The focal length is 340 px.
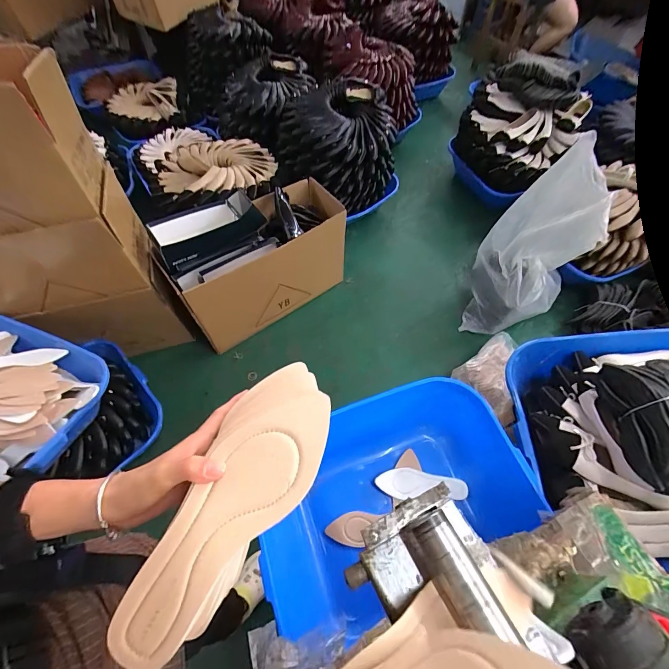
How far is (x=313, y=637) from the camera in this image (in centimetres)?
54.0

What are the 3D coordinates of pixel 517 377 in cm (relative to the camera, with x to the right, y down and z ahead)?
(50.6, 11.9, 94.4)

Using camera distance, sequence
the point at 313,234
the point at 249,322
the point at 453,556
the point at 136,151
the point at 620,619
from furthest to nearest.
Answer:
the point at 136,151 → the point at 249,322 → the point at 313,234 → the point at 620,619 → the point at 453,556

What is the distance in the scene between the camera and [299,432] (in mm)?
285

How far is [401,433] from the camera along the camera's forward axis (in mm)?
915

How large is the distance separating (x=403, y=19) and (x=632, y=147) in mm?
1477

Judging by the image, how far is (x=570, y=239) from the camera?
3.964 ft

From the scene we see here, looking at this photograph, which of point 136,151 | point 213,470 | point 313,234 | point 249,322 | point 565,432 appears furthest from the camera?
point 136,151

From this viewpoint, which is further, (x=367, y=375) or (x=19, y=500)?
(x=367, y=375)

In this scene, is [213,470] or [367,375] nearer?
[213,470]

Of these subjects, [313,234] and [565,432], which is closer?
[565,432]

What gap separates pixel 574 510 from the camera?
1.877ft

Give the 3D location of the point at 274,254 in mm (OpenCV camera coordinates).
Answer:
(-217, -288, 1236)

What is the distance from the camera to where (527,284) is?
1.292m

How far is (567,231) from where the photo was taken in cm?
119.9

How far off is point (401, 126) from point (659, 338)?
1716 millimetres

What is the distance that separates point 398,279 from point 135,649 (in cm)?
161.0

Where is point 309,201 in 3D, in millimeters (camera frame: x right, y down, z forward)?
(-103, -549, 1412)

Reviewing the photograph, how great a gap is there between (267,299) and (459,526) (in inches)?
47.00

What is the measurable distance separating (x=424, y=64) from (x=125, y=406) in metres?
2.626

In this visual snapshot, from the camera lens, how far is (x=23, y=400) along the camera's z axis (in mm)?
904

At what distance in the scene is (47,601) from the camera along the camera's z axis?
318 millimetres

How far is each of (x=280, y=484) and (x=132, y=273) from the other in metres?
1.046
